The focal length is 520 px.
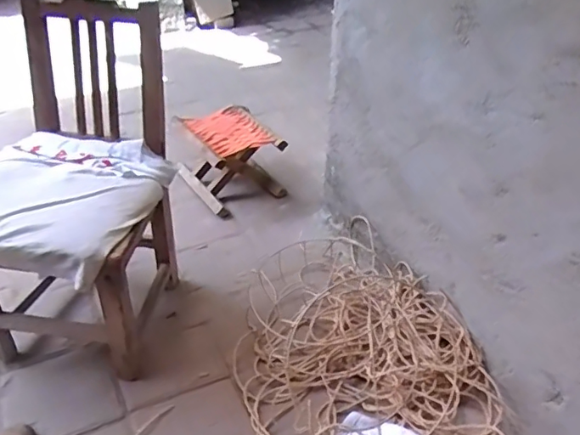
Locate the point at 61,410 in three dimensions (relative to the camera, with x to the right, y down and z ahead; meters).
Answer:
(-0.420, 0.355, 0.949)

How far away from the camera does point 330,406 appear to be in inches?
38.25

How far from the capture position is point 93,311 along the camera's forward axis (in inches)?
45.24

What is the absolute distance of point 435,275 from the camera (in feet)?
3.539

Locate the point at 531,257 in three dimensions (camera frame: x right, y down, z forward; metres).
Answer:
(0.385, 0.064, 0.835)

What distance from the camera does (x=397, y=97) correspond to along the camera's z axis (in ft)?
3.377

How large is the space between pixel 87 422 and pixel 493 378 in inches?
29.89

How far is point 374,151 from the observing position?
1.153 meters

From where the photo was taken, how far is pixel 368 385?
3.273 feet

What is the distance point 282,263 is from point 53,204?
534 mm

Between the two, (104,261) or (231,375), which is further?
(231,375)

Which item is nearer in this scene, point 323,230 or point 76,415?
point 76,415

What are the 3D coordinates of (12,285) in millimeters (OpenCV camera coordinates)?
(-644, 159, 1207)

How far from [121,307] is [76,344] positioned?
0.271 meters

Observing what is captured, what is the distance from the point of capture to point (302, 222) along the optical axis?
1467 millimetres

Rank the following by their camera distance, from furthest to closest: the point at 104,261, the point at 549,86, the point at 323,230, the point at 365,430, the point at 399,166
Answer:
the point at 323,230 → the point at 399,166 → the point at 365,430 → the point at 104,261 → the point at 549,86

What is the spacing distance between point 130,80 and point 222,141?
3.864ft

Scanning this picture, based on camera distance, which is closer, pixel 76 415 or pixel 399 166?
pixel 76 415

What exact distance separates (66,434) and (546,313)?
839 mm

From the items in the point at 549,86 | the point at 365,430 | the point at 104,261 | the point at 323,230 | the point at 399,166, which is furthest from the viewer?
the point at 323,230

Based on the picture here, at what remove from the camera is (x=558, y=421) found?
870 millimetres

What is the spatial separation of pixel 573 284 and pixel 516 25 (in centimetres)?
38.4

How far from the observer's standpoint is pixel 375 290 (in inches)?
46.86
